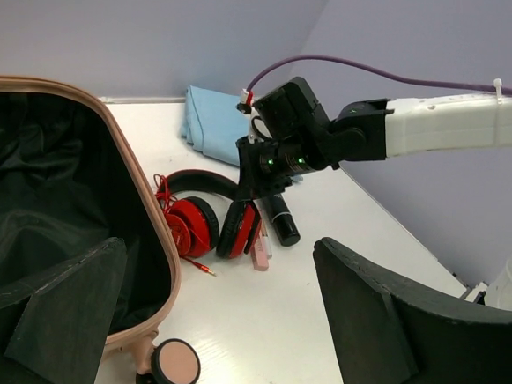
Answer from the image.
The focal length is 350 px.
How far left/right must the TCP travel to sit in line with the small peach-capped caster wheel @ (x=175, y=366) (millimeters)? It comes to 53 millimeters to the left.
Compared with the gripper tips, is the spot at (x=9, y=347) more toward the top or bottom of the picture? The spot at (x=9, y=347) is nearer the bottom of the picture than the gripper tips.
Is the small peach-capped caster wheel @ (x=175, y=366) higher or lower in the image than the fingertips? In the image, the small peach-capped caster wheel @ (x=175, y=366) appears lower than the fingertips.
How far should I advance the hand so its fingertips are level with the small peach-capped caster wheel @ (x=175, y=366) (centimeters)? Estimated 0.7 centimeters.
